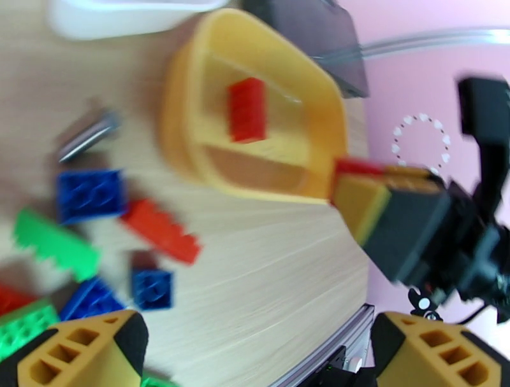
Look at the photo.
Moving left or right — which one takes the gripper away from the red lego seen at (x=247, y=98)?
right

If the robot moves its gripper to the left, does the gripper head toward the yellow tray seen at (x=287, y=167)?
no

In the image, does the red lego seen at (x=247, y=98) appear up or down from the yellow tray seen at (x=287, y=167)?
up

